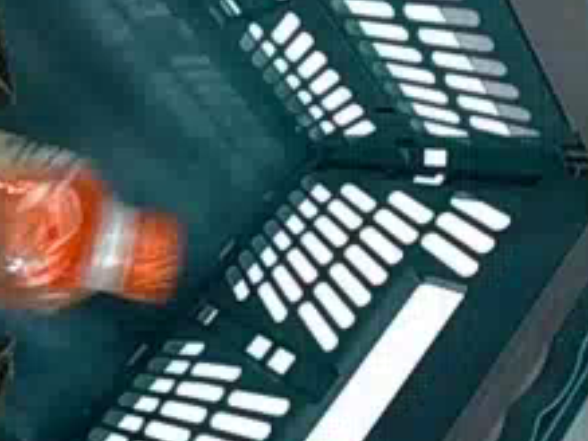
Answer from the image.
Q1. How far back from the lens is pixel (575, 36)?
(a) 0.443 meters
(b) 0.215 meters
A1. b

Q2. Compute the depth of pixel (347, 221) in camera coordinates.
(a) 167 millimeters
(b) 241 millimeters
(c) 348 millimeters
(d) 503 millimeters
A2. c

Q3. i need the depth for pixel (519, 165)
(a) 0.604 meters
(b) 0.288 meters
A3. b

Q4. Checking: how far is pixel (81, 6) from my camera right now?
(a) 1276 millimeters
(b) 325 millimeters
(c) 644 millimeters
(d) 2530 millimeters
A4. b

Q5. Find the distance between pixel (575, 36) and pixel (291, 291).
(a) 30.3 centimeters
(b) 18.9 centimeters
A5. b

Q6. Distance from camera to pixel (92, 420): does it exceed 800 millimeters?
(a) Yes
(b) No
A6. b

